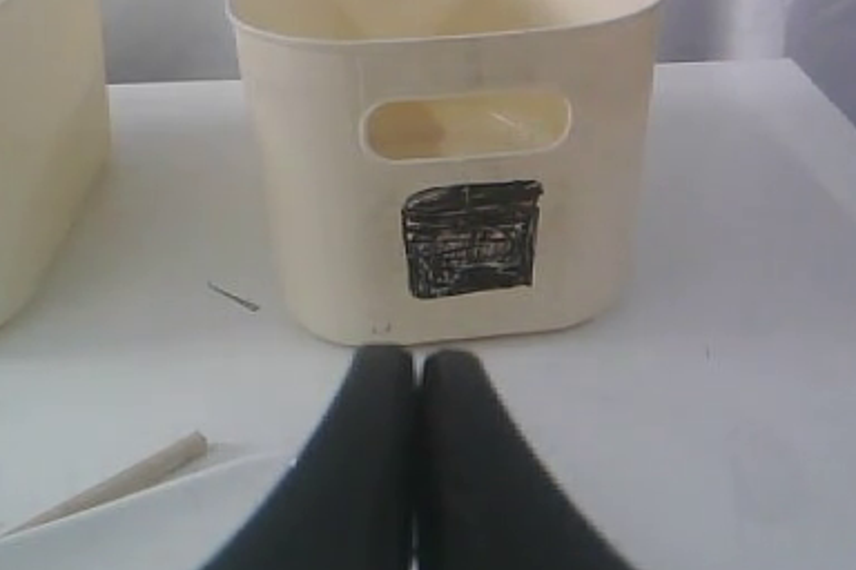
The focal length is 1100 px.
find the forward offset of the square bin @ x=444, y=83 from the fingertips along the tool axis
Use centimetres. about 26.1 cm
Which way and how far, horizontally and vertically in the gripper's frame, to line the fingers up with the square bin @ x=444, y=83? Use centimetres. 1.4 cm to the right, 4.7 cm down
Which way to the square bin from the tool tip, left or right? right
